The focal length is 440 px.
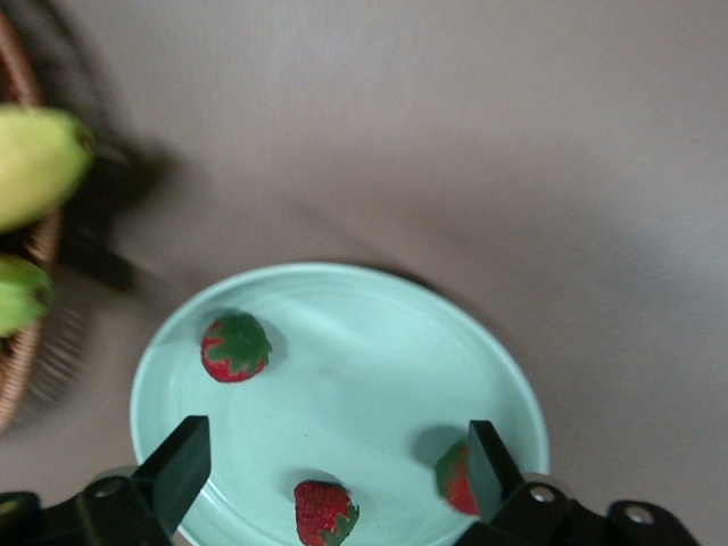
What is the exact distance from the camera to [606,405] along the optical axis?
0.21 metres

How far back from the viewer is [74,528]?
9.8cm

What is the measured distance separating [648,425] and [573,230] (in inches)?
4.16

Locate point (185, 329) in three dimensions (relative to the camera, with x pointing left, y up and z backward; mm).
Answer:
(83, -24, -201)

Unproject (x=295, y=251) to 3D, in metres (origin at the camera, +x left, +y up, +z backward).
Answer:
(0.034, 0.012, -0.205)

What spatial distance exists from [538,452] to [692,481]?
91 mm

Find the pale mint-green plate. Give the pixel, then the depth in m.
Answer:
(375, 341), 0.209 m

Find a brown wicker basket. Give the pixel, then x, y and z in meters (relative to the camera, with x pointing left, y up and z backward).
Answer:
(23, 375), at (0.163, -0.046, -0.207)

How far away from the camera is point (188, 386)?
0.22 metres

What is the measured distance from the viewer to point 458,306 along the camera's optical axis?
0.666 ft

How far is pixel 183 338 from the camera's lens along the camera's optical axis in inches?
8.02

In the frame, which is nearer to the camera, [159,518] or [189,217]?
[159,518]

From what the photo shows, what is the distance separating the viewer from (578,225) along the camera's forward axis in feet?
0.61

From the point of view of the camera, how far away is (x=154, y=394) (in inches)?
8.44

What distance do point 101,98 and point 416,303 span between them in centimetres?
16.5

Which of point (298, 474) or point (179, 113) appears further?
point (298, 474)

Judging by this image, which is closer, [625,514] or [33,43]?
[625,514]

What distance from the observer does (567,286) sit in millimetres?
194

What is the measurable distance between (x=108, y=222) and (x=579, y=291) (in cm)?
22.2
